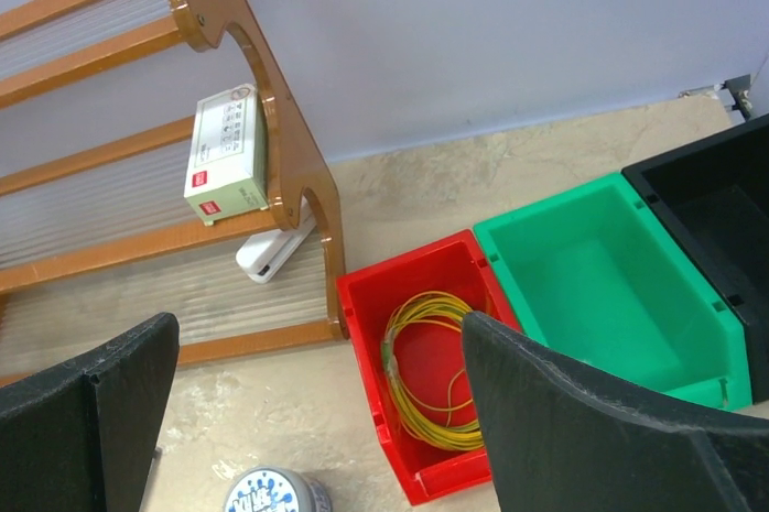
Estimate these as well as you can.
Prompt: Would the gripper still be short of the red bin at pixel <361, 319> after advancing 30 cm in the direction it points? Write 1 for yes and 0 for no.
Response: 0

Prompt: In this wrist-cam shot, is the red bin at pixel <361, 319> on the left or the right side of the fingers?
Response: right

